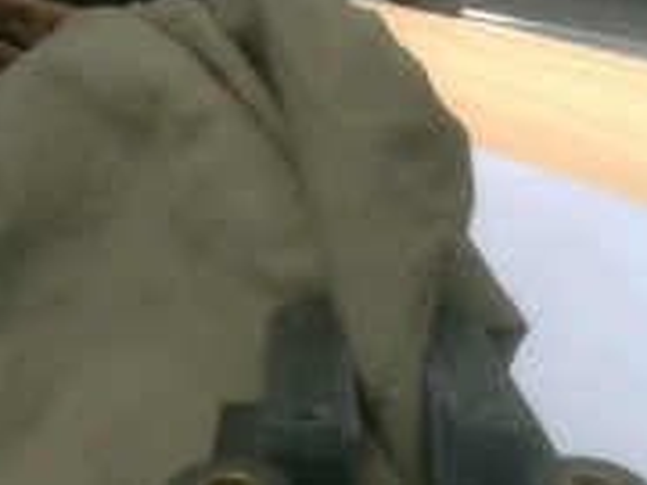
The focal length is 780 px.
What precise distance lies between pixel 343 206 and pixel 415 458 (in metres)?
0.032

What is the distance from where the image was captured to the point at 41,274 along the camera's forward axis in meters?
0.166

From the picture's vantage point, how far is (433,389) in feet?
0.280

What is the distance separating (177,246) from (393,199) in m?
0.063

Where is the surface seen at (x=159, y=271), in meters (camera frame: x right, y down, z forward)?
(-0.032, 0.006, 0.151)

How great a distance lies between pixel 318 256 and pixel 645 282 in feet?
0.793

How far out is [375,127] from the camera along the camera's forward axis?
100 mm

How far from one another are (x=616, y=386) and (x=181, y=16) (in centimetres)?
22.2

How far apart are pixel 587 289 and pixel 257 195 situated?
0.755 feet

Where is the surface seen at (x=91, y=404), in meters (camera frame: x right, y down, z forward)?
(-0.045, 0.031, 0.148)

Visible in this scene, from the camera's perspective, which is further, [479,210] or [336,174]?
[479,210]

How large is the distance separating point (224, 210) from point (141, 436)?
4.1cm

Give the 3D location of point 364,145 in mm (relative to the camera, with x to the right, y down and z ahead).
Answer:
(5, -12, 99)

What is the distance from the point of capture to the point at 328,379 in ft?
0.282

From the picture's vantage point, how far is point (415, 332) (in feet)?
0.299

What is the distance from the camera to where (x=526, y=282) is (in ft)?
1.095

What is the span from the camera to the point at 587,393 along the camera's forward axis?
295 millimetres

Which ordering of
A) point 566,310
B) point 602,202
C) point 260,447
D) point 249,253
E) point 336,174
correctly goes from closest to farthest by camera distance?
point 260,447, point 336,174, point 249,253, point 566,310, point 602,202

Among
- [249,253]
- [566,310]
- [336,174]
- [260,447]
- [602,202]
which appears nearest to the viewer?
[260,447]

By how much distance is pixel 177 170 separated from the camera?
146 mm

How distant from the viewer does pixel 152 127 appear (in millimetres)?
148

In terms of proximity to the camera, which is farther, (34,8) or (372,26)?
(34,8)

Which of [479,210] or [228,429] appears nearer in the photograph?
[228,429]
